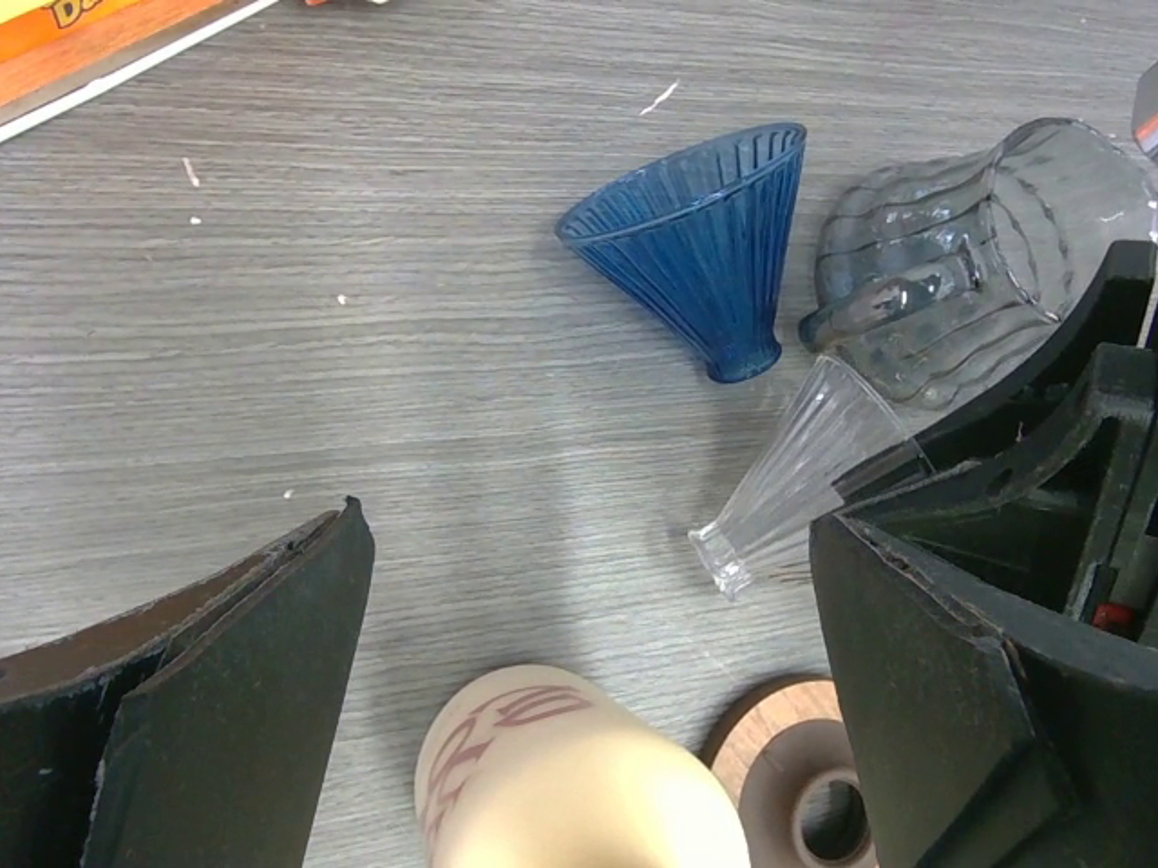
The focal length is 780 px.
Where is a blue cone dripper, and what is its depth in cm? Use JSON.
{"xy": [677, 230], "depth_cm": 25.9}
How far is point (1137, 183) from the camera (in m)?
0.29
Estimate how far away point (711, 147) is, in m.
0.29
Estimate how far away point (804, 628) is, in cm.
32.7
